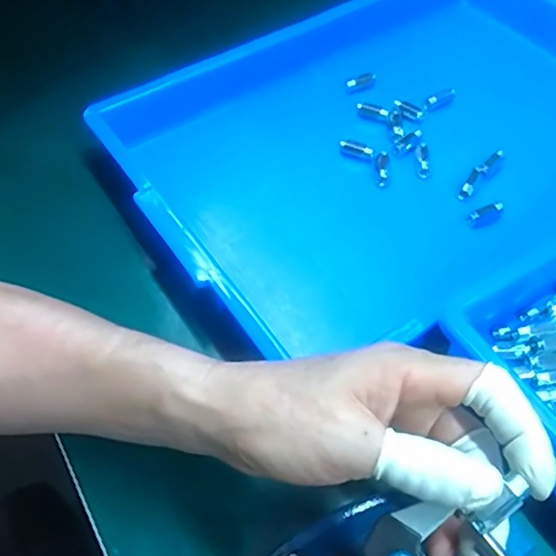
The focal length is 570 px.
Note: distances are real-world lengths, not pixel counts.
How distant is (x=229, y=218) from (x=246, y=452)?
0.217 metres

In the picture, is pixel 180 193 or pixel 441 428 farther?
pixel 180 193

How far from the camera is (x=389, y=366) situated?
243 mm

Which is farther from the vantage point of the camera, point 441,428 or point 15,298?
point 15,298

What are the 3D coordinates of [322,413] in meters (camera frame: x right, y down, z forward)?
(0.018, 0.055, 0.229)

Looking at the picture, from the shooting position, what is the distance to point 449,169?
43.7 centimetres

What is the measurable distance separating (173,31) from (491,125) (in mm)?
458

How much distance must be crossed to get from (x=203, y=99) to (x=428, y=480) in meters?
0.365

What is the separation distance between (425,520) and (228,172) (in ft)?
0.999

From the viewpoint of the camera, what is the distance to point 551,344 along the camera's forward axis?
352mm

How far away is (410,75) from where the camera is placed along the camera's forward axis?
0.498 m

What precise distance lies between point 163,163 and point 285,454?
29.7cm

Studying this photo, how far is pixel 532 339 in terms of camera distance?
352mm

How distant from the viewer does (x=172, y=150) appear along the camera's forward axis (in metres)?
0.468

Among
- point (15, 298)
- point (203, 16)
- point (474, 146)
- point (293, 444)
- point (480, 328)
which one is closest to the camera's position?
point (293, 444)

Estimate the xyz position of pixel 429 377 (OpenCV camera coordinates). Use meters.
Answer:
(0.064, 0.042, 0.241)

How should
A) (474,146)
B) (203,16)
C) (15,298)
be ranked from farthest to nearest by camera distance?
(203,16) → (474,146) → (15,298)

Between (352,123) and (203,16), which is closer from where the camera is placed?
(352,123)

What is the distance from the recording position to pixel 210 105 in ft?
1.584

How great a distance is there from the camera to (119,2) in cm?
65.7

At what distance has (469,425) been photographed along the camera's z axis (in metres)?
0.252

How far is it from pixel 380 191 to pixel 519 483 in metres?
0.256

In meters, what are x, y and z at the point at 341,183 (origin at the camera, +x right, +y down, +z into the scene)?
(0.050, -0.074, 0.444)
